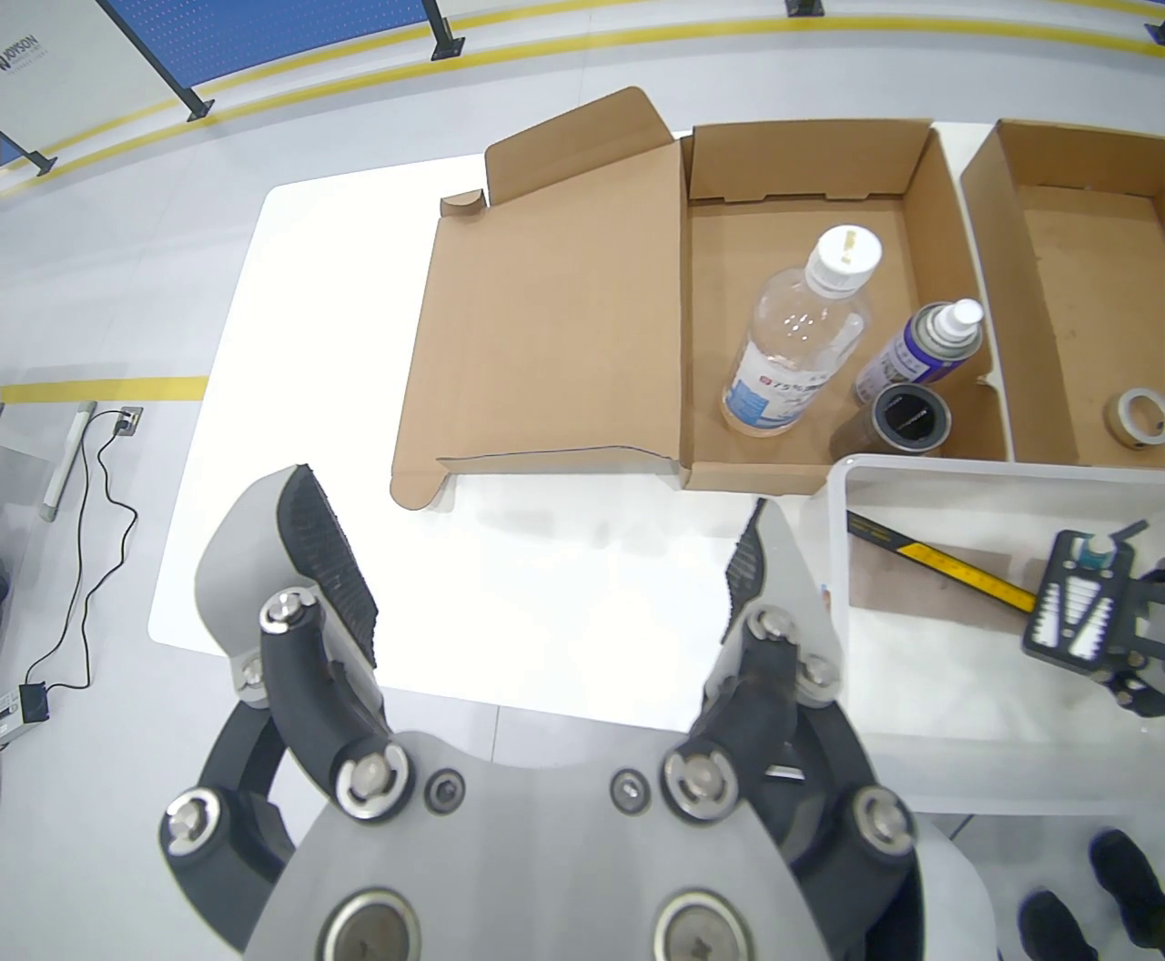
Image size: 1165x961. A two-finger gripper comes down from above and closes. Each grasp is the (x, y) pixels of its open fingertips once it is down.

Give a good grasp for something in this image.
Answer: [[757, 286], [884, 324]]

